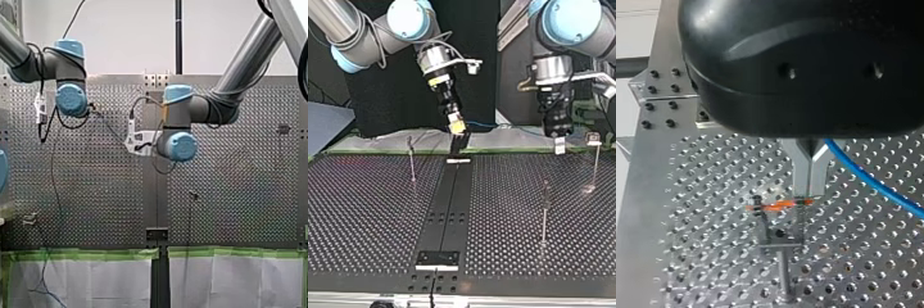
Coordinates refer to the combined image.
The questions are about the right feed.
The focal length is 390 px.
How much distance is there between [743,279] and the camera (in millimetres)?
367

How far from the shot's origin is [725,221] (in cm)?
40.5

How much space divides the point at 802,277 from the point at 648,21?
161.9 centimetres

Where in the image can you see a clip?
(779,206)

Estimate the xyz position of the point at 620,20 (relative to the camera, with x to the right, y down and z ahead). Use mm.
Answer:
(-650, -584, 1744)

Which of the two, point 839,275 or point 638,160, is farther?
point 638,160

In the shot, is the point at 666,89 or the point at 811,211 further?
the point at 666,89

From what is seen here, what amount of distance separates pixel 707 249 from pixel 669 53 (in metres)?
0.310

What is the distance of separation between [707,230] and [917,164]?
0.238m

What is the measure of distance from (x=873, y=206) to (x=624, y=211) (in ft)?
0.866

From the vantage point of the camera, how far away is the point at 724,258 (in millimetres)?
381

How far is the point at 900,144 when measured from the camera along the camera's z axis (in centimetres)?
44.7

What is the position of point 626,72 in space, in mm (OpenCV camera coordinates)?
(-218, -124, 608)

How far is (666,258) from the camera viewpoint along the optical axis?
38.5cm

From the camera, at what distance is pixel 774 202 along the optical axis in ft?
1.357

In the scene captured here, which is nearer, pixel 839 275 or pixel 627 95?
pixel 839 275

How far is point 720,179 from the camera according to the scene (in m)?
0.435

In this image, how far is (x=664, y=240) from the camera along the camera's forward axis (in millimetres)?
397
